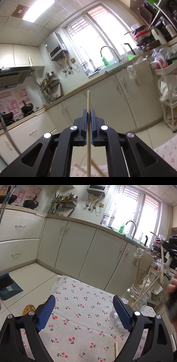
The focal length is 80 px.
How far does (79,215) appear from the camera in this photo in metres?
1.30

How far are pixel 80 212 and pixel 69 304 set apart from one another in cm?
161.9

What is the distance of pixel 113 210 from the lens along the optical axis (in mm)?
1243

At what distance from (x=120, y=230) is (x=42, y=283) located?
146.2 centimetres

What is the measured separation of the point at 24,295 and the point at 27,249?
0.65 meters

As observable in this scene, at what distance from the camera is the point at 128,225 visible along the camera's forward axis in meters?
1.28

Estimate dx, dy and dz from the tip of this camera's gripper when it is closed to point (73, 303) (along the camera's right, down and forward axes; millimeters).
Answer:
(-35, 52, 103)

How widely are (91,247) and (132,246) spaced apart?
477mm

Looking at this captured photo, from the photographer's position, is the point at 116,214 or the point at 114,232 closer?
the point at 114,232

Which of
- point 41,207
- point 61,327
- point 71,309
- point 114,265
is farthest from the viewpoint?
point 41,207

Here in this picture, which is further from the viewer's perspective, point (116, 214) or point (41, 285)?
point (116, 214)

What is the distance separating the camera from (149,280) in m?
0.71

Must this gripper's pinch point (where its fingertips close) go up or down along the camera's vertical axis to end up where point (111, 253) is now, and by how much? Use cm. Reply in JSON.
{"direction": "up", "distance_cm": 25.4}

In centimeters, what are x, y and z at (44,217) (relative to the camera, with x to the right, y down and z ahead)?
(-60.6, -78.9, 86.2)

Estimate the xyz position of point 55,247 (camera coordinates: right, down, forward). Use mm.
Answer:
(-434, -343, 1025)

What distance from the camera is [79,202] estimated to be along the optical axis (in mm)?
1189

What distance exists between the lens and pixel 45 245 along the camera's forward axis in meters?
1.05

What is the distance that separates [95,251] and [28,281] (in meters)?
0.85

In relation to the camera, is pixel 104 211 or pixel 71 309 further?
pixel 104 211

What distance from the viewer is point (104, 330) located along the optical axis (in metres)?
0.18

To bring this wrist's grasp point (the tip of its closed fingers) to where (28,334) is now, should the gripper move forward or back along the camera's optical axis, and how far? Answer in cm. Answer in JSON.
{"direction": "back", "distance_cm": 9.2}

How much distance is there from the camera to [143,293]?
195mm

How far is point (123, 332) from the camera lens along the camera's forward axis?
18.6 centimetres

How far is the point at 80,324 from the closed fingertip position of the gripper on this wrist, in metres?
0.10

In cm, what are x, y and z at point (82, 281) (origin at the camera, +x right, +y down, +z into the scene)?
(-7.4, 10.9, 110.8)

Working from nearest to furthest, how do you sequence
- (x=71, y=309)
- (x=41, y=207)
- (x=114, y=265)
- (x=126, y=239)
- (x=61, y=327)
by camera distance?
1. (x=61, y=327)
2. (x=71, y=309)
3. (x=126, y=239)
4. (x=114, y=265)
5. (x=41, y=207)

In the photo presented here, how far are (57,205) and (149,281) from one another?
6.129ft
